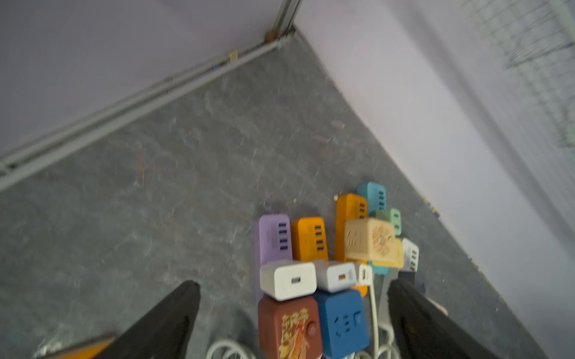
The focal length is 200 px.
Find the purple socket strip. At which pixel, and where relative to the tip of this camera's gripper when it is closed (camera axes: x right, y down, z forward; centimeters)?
(273, 237), offset (-2.3, 3.2, 20.1)

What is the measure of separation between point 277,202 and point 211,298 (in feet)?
0.525

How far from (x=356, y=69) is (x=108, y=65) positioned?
1.462 ft

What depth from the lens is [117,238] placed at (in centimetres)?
24.8

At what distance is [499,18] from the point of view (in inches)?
12.00

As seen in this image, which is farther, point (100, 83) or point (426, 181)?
point (426, 181)

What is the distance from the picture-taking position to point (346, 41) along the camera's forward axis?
442 mm

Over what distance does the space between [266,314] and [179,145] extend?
0.829 ft

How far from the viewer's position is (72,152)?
256mm

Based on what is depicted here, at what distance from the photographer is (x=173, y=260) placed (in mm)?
265

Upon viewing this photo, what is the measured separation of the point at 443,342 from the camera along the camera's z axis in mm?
59

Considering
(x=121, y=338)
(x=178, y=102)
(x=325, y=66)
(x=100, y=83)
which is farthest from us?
(x=325, y=66)

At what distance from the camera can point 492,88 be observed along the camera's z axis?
352 mm

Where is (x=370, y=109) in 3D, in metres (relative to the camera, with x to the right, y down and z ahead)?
(0.196, -0.154, 0.489)

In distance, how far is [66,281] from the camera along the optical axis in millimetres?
220

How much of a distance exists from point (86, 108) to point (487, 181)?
0.733 meters

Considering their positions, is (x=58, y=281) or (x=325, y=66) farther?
(x=325, y=66)

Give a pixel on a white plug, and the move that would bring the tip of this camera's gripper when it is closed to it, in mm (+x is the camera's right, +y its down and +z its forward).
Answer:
[288,280], offset (-1, 60, 135)

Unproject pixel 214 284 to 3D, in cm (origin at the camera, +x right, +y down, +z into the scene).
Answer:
(-10.2, 13.8, 27.5)
